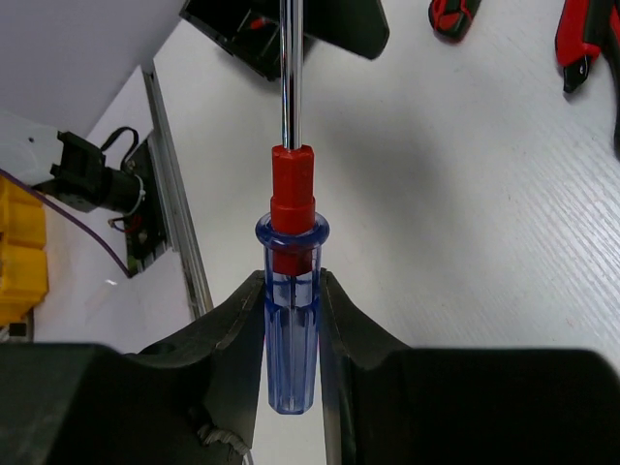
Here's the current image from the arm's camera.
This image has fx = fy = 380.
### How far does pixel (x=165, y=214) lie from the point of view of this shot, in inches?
The camera is 21.4 inches from pixel (x=165, y=214).

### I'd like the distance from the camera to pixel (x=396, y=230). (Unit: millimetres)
It's roughly 322 millimetres from the lens.

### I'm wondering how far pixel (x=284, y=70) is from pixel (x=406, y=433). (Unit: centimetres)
It's about 9.5 centimetres.

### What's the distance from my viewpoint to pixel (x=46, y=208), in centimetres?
It's about 85.9 centimetres away.

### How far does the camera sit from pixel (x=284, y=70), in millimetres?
Its depth is about 103 millimetres.

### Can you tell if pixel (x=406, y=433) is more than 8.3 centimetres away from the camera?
No.

